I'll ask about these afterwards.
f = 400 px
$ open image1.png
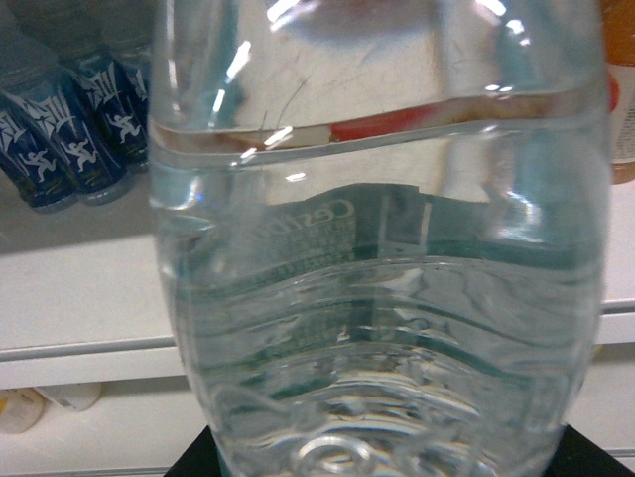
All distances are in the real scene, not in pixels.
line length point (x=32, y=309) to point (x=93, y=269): 61 mm.
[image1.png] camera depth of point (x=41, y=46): 399 mm.
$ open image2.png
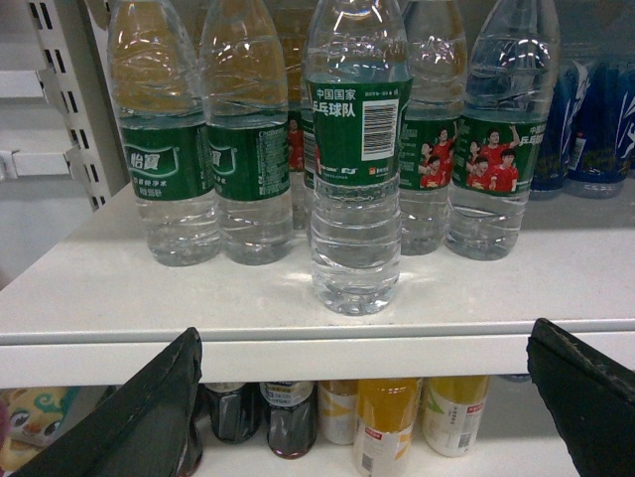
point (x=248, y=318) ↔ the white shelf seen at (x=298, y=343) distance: 41 mm.
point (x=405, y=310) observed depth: 283 mm.
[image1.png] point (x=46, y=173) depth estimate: 469 mm.
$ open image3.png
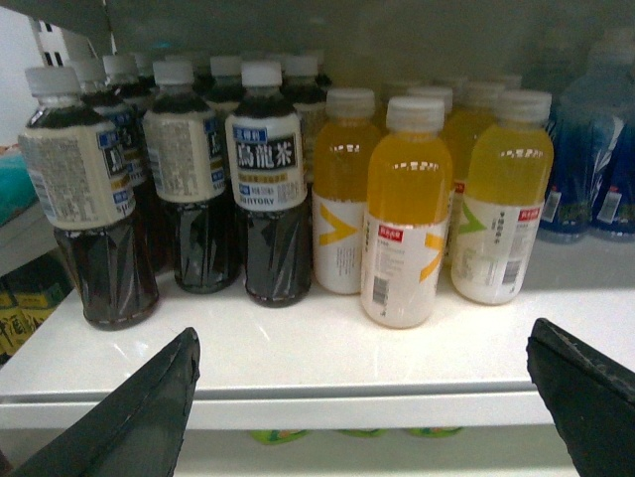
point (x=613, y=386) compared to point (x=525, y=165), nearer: Point (x=613, y=386).
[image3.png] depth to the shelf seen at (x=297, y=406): 286 mm.
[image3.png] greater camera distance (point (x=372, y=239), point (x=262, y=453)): Point (x=262, y=453).
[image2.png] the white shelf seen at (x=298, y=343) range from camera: 263 mm.
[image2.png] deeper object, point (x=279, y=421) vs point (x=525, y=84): Point (x=279, y=421).
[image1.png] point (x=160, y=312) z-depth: 327 mm.
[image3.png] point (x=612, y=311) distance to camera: 355 mm.
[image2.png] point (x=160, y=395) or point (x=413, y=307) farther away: Point (x=413, y=307).
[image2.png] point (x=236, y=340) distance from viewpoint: 269 mm.
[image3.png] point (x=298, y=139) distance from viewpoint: 300 mm.
